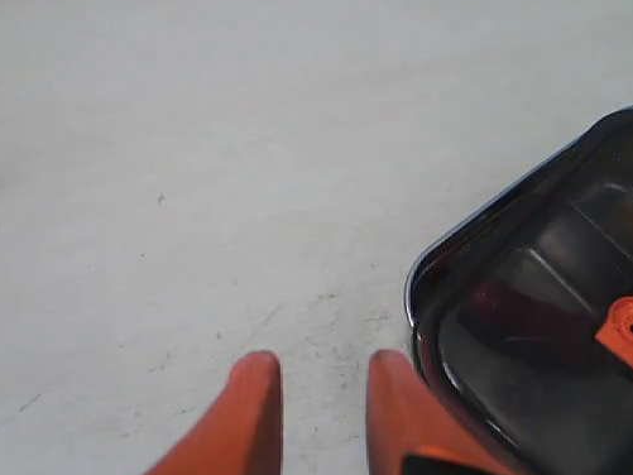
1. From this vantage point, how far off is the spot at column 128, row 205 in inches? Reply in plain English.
The spot at column 128, row 205 sits 15.2 inches from the camera.
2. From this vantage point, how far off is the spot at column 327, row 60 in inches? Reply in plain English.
The spot at column 327, row 60 sits 17.8 inches from the camera.
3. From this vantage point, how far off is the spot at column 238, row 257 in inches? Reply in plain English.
The spot at column 238, row 257 sits 14.7 inches from the camera.
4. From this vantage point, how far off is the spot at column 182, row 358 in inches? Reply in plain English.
The spot at column 182, row 358 sits 13.5 inches from the camera.
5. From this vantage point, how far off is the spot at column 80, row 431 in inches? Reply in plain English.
The spot at column 80, row 431 sits 12.7 inches from the camera.
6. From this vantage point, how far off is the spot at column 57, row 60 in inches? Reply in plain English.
The spot at column 57, row 60 sits 17.0 inches from the camera.
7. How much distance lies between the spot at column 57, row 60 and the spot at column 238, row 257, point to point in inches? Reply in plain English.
The estimated distance from the spot at column 238, row 257 to the spot at column 57, row 60 is 7.8 inches.
